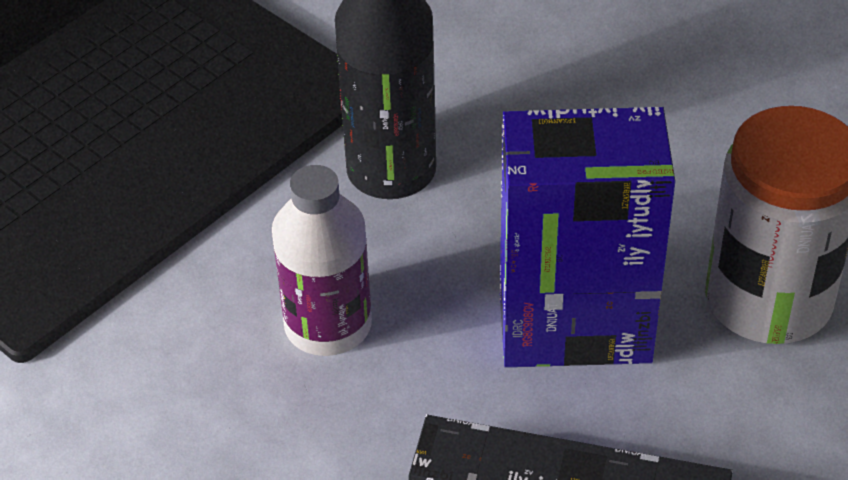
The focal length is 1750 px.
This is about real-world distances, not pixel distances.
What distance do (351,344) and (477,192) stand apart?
0.165 meters

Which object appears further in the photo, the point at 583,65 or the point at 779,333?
the point at 583,65

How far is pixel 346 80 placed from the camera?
1183 millimetres

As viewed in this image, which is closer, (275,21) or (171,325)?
(171,325)

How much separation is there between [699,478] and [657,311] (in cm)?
11.7

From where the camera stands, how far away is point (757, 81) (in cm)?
132.5

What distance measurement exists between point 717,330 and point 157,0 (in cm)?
52.3

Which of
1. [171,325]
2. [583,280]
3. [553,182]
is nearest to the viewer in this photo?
[553,182]

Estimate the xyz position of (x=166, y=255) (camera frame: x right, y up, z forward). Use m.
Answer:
(-0.179, -0.011, 1.216)

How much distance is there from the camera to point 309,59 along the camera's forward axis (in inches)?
52.53

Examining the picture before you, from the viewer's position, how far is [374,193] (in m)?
1.251

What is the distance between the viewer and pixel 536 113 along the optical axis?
105.7 centimetres

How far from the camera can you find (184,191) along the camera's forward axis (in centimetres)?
124.6

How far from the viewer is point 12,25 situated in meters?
1.332

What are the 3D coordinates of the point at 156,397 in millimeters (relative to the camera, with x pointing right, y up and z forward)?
(-175, -103, 1141)

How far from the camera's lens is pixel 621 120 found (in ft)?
3.450

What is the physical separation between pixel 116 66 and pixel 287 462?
385 mm
